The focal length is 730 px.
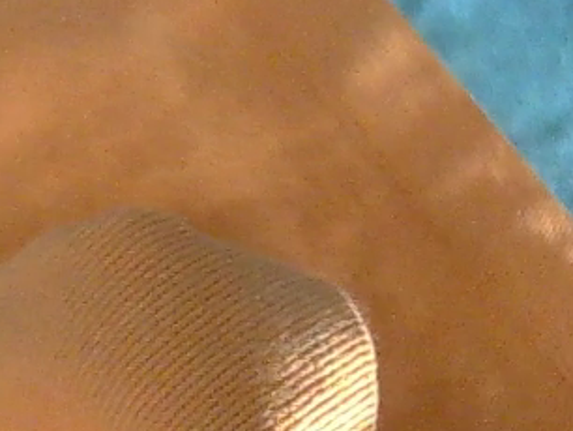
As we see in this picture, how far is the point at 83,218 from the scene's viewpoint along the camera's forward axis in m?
0.168

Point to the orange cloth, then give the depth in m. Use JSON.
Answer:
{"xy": [203, 341], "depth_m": 0.113}

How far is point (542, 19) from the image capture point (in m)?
0.162

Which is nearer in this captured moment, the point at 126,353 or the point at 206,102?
the point at 126,353

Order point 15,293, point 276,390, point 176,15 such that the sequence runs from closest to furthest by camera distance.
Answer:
point 276,390 → point 15,293 → point 176,15

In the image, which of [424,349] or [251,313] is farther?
[424,349]

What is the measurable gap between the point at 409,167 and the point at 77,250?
2.97 inches

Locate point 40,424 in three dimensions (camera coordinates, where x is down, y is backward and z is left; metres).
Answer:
(0.040, -0.136, 0.047)

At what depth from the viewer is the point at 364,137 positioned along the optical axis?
165mm

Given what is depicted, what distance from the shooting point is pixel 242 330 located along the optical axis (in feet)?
0.366

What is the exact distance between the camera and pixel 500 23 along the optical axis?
0.162 m

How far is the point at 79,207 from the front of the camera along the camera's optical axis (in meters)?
0.168

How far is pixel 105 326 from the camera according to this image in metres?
0.122

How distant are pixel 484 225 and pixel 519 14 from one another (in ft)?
0.151

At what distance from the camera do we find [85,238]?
0.428ft

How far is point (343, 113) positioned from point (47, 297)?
0.075 m

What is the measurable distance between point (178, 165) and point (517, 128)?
0.076 metres

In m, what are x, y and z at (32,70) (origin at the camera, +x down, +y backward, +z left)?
(-0.032, -0.165, 0.056)
